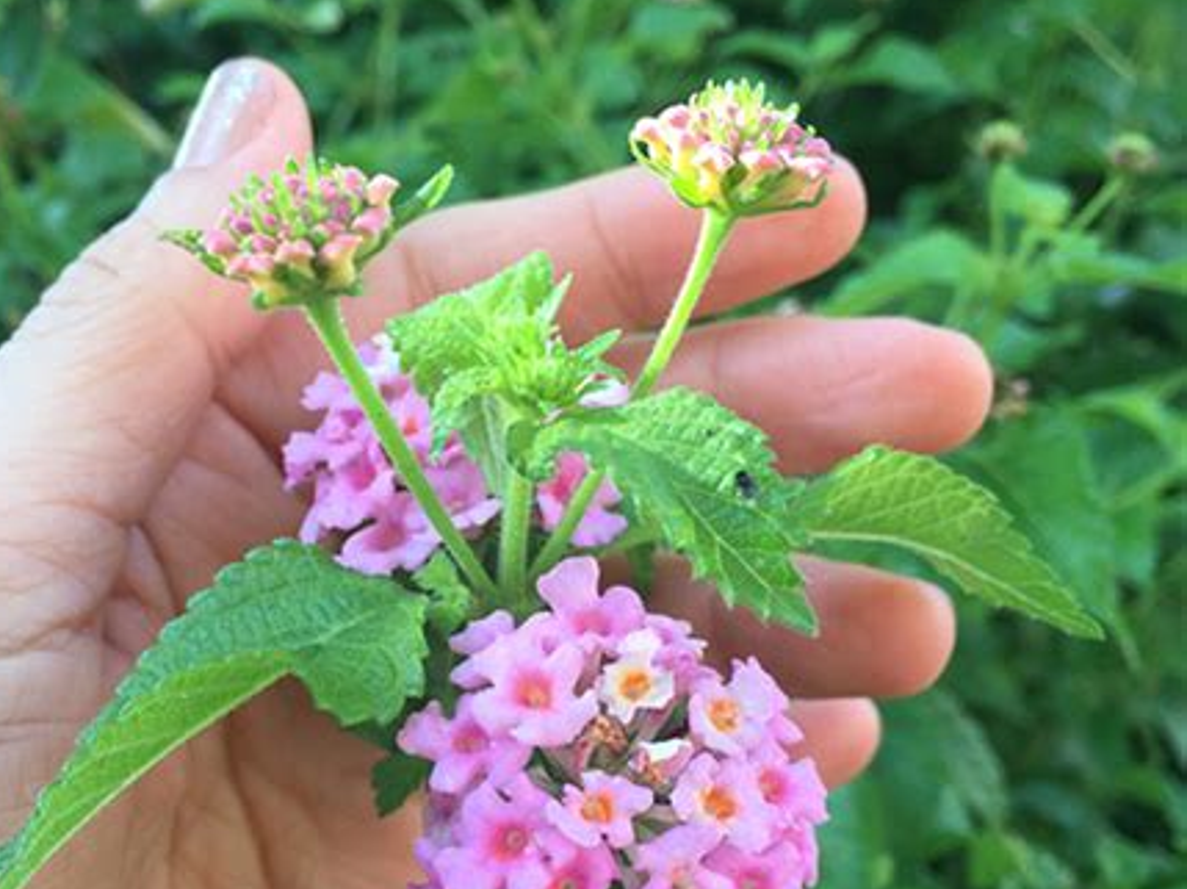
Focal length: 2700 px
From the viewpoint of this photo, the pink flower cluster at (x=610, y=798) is 0.271 metres away.
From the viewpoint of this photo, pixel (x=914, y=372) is 0.357 metres away.
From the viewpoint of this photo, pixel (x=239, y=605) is 0.274 metres away.
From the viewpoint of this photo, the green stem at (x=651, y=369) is 0.286 metres away.
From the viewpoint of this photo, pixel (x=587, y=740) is 0.276 metres away.
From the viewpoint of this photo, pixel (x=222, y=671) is 0.259 metres away.
